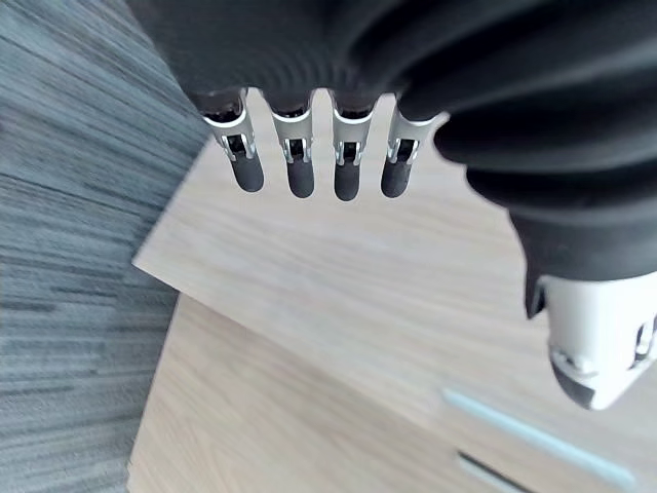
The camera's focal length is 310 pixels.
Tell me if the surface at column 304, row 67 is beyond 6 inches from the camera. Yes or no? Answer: No
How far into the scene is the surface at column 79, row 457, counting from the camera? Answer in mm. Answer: 597 millimetres
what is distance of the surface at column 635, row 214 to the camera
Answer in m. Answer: 0.060 metres
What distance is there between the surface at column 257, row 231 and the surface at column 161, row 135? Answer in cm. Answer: 32.2 centimetres
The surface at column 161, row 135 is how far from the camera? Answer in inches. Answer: 23.8 inches
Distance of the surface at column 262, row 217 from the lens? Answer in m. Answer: 0.479 metres
